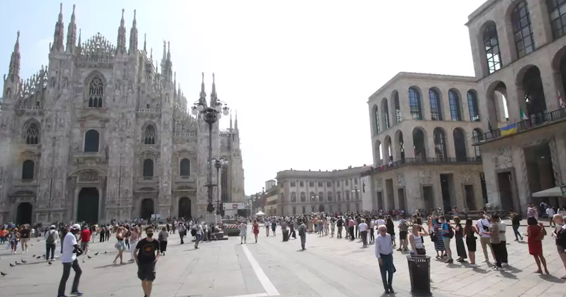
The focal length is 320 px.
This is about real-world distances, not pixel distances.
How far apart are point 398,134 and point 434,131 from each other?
14.0 feet

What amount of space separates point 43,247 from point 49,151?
21.6 metres

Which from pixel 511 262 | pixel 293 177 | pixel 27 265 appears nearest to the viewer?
pixel 511 262

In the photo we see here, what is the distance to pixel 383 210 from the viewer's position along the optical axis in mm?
38059

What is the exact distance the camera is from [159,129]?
41.1 metres

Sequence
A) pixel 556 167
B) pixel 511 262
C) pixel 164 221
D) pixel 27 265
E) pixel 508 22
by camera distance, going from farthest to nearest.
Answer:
pixel 164 221
pixel 508 22
pixel 556 167
pixel 27 265
pixel 511 262

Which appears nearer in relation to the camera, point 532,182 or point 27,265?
point 27,265

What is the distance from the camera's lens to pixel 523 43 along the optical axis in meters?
22.8

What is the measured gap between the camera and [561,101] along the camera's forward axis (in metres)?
18.2

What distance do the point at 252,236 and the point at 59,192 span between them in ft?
81.3

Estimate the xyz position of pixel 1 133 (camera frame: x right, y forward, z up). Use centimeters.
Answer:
(-3099, 3818, 156)

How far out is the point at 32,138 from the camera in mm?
40025

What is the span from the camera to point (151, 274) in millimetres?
6385

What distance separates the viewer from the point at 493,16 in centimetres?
2422

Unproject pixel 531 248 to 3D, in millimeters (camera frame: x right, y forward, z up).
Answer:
(5889, 7133, -2378)

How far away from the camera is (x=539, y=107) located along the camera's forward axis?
23.4m

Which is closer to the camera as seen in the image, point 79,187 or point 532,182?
point 532,182

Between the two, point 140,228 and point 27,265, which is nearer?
point 27,265

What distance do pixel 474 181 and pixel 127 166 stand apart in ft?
131

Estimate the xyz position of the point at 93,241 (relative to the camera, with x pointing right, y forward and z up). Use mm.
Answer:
(-13544, 24065, -6770)

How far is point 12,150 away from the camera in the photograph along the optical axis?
126ft

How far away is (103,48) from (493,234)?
157 ft

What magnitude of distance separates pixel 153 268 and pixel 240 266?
453 centimetres
